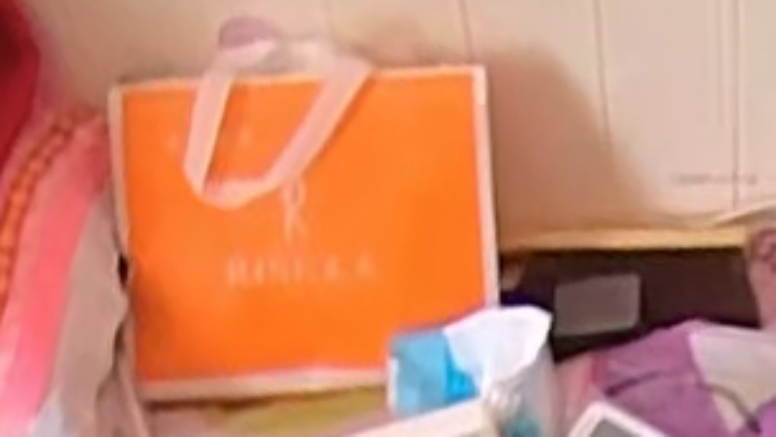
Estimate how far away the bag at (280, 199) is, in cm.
125.6
